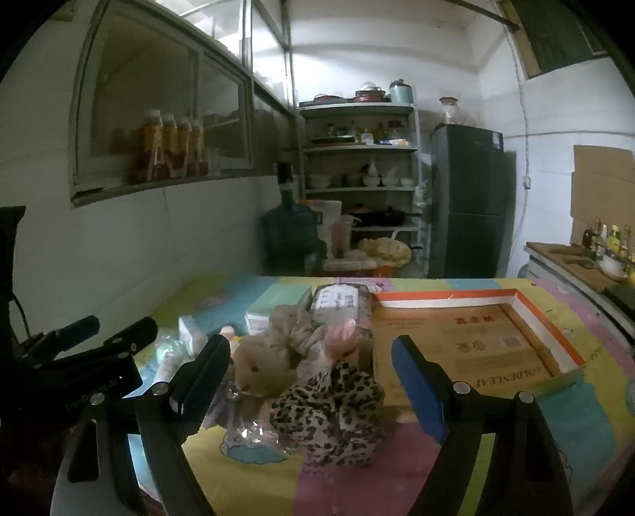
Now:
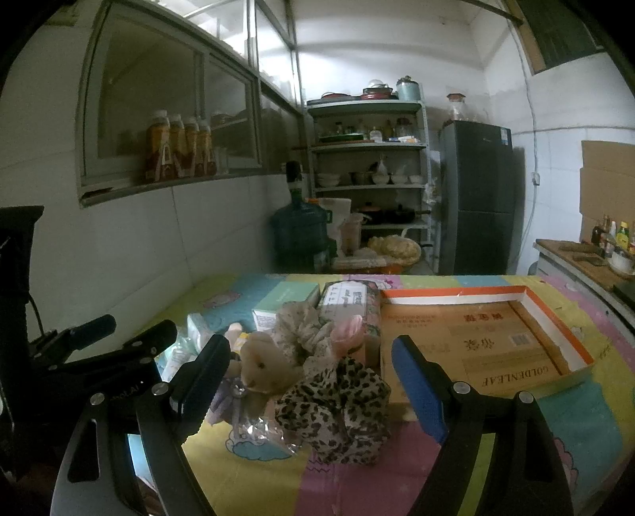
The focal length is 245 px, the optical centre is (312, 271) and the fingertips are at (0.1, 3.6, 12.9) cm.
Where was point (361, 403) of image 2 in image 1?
[356, 406]
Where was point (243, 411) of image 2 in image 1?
[238, 415]
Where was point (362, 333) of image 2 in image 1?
[356, 336]
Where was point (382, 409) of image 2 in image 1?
[377, 412]
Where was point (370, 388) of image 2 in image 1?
[364, 391]
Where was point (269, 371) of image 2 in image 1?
[263, 375]
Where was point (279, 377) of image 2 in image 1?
[272, 381]
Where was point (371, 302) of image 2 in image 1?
[363, 305]
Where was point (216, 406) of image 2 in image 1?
[211, 410]
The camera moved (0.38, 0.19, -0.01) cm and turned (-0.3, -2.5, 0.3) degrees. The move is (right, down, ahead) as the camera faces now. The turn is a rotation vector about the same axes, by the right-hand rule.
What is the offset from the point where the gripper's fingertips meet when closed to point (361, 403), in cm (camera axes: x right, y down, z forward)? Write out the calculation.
Same point in image 1: (356, 406)
Lens distortion: too large to triangulate
Depth by eye: about 15.5 cm
Right of the camera: about 3.5 cm
Down from the camera: about 9.5 cm
From the fingertips = (right, down, depth) - fingertips = (3.5, 9.5, 15.5) - (0.1, 3.6, 12.9) = (3.4, 5.9, 2.6) cm
Between the fingers? no
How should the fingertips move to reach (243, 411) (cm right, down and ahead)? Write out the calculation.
Same point in image 1: (238, 415)
Lens distortion: too large to triangulate
Depth by eye: about 18.7 cm
Right of the camera: about -6.2 cm
Down from the camera: about 12.6 cm
From the fingertips = (right, down, depth) - fingertips = (-6.2, 12.6, 18.7) - (0.1, 3.6, 12.9) = (-6.3, 9.0, 5.8) cm
Between the fingers? no
